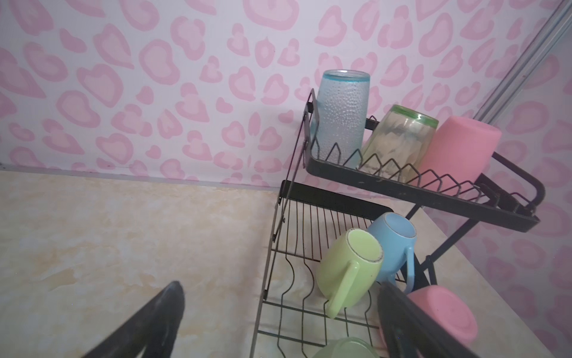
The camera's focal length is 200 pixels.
I want to know how far the shared dish rack @ (417, 193) is from the camera. Measure in cm. Tell me briefly.
Looking through the camera, the shared dish rack @ (417, 193) is about 21.2 centimetres away.
Camera-to-pixel (389, 46) range? Measure in cm. Tell me briefly.
From the viewpoint of this photo, pixel (389, 46) is 42.7 centimetres away.
Which is the far one, pixel (401, 195) or pixel (182, 132)? Tell me briefly.
Of pixel (401, 195) and pixel (182, 132), the more remote from the camera is pixel (182, 132).
Pixel (121, 205) nearer to the lens than pixel (159, 163)?
yes
